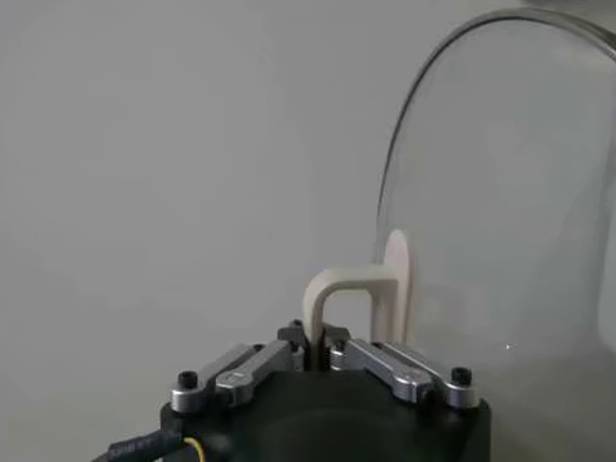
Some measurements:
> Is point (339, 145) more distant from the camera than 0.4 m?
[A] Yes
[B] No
[A]
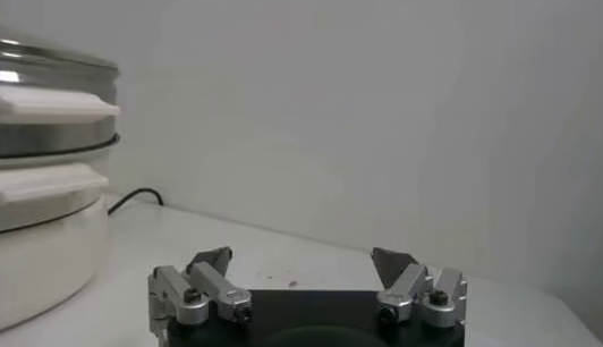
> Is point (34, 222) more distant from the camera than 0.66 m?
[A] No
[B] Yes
[A]
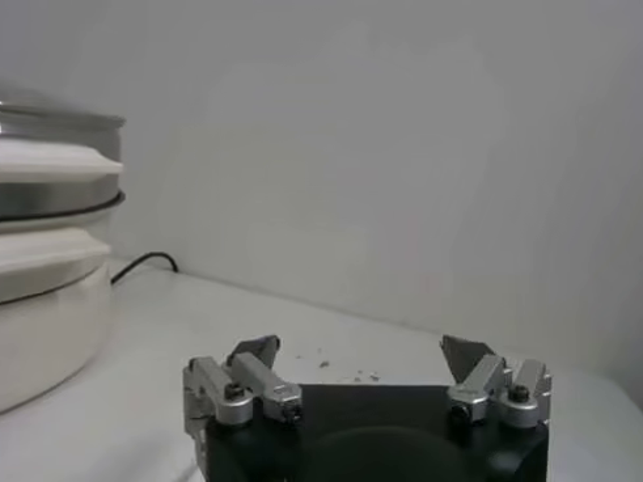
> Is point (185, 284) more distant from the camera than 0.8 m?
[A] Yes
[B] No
[B]
